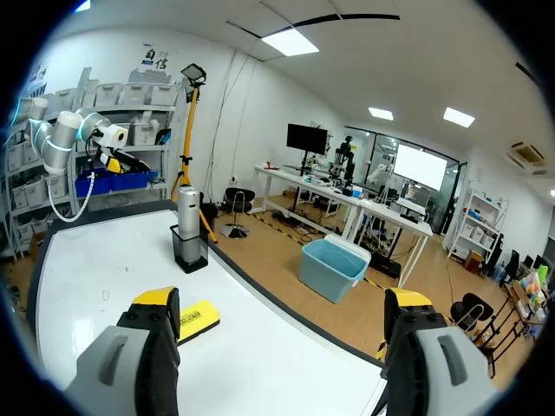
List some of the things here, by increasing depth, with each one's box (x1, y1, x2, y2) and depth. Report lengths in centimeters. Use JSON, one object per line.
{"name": "yellow whiteboard eraser", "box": [178, 300, 219, 345], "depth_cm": 25.9}
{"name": "silver cylindrical bottle", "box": [178, 186, 200, 263], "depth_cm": 36.0}
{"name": "black mesh pen holder", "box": [170, 224, 208, 274], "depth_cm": 38.7}
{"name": "white storage bin", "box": [151, 83, 178, 106], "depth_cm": 122.5}
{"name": "light blue plastic bin", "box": [298, 239, 368, 303], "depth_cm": 131.1}
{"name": "white storage bin", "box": [133, 123, 159, 146], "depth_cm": 131.4}
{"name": "white display screen", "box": [394, 145, 447, 191], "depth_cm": 147.1}
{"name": "black monitor", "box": [286, 124, 328, 154], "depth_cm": 232.7}

